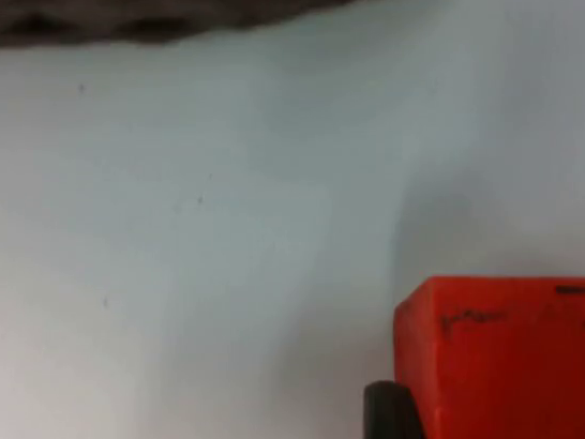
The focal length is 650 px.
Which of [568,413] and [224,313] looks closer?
[568,413]

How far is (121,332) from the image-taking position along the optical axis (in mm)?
142

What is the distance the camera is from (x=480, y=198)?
0.15 m

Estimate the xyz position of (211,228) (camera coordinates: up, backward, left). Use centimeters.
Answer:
(-0.2, -14.6, 1.8)

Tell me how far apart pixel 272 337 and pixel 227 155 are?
0.04 meters

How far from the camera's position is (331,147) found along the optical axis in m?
0.15

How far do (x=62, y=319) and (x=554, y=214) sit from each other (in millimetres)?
110

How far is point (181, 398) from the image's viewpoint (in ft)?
0.46

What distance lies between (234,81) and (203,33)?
1.4 cm

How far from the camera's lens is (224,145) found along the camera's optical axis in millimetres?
150

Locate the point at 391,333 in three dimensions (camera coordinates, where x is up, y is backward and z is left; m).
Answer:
(-0.025, -0.140, -0.021)

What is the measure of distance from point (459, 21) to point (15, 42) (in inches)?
4.01

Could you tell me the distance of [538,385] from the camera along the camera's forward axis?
0.289ft

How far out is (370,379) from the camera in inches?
5.46

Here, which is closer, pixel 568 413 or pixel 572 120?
pixel 568 413

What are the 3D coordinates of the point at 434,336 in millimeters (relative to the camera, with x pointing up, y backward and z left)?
(-16, -90, -20)

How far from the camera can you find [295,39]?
154 mm

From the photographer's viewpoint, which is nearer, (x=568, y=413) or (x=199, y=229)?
(x=568, y=413)

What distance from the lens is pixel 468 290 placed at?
0.09 m

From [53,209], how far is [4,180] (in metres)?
0.01
